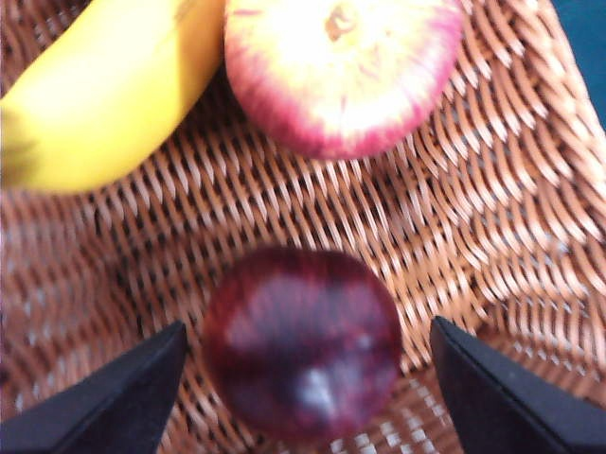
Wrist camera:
### how far the wicker basket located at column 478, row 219 from gripper fingers
(Unit: cm) Roughly is fine.
9 centimeters.

